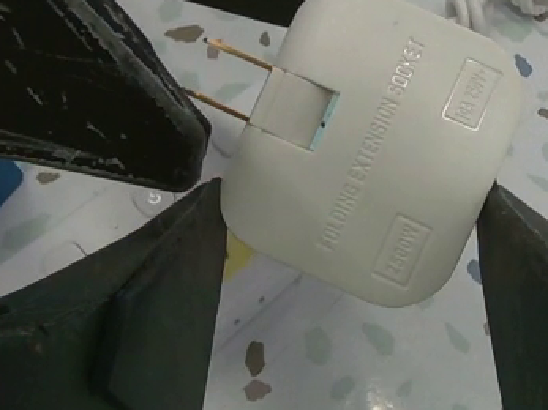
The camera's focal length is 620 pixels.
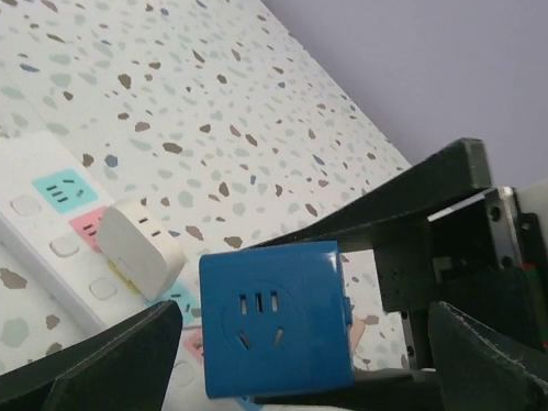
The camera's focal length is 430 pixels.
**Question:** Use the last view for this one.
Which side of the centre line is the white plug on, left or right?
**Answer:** Left.

